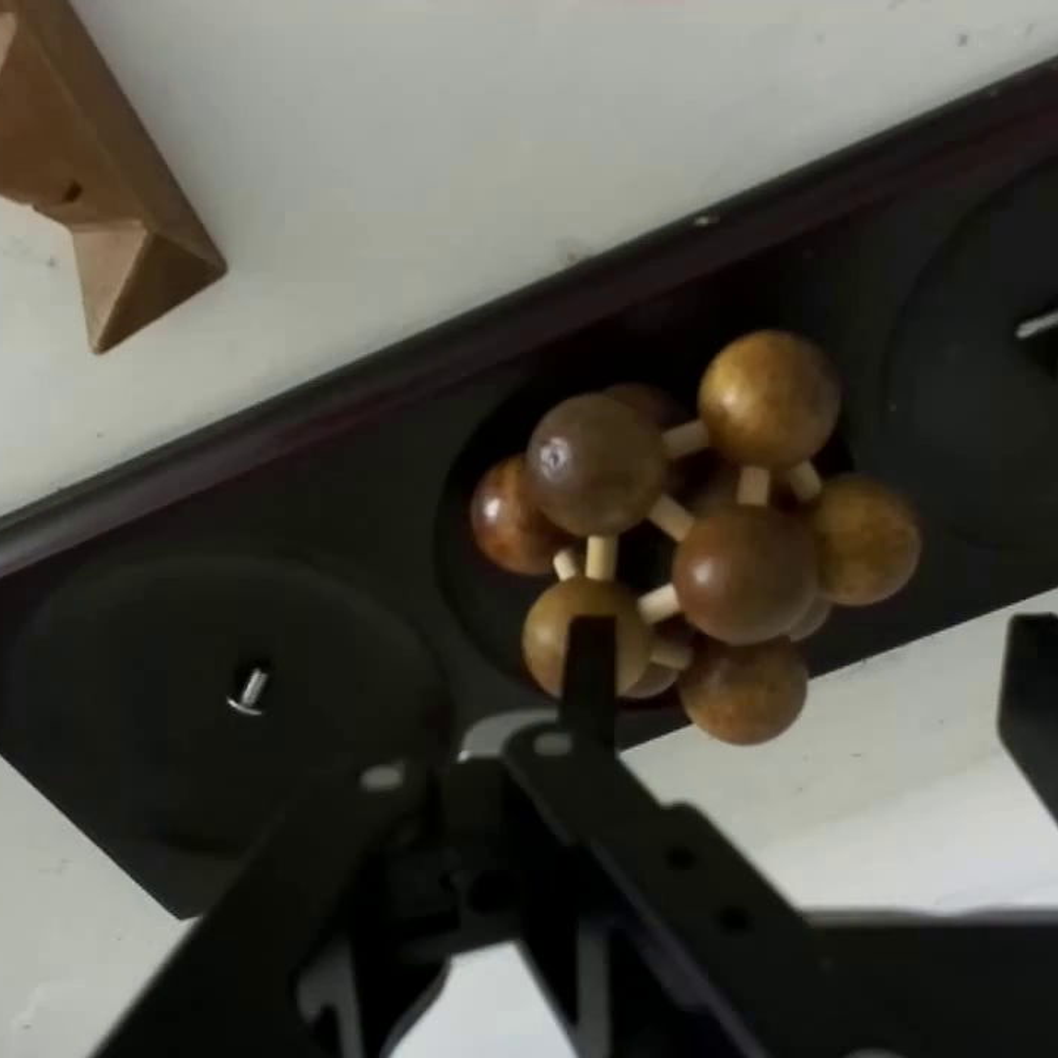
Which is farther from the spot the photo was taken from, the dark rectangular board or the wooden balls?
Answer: the dark rectangular board
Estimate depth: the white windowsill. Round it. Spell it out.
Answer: eighteen centimetres
